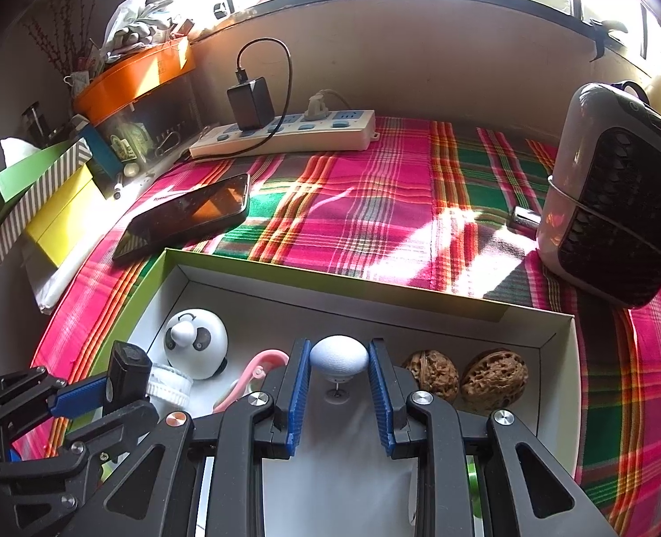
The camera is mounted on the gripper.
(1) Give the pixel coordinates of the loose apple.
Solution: This image doesn't seem to have a loose apple in it.
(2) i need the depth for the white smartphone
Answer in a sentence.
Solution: I'd need a view that shows the white smartphone, and this one doesn't.
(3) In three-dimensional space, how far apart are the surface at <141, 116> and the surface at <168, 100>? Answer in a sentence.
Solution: Going straight from the surface at <141, 116> to the surface at <168, 100> covers 64 mm.
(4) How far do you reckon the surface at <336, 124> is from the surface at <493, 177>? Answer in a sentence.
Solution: The segment joining the surface at <336, 124> and the surface at <493, 177> has a length of 173 mm.
